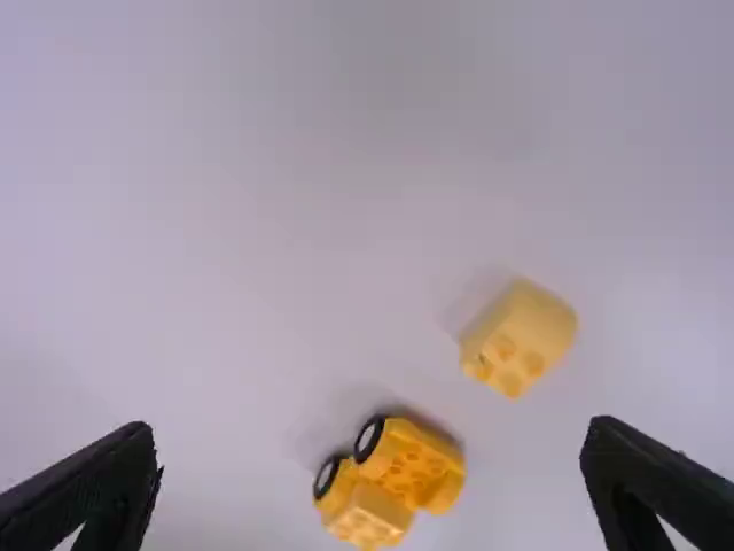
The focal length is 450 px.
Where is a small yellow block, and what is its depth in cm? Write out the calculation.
Pixel: (525, 332)
Endpoints: (480, 379), (559, 297)
Size in the image = sqrt((559 - 480)^2 + (379 - 297)^2) = 114 px
Physical size: about 5.2 cm
Distance from the camera = focal length * physical size / size in the image = 450 * 5.2 / 114 = 20.5 cm
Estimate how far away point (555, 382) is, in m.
0.229
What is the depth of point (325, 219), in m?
0.201
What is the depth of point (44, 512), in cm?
6.4
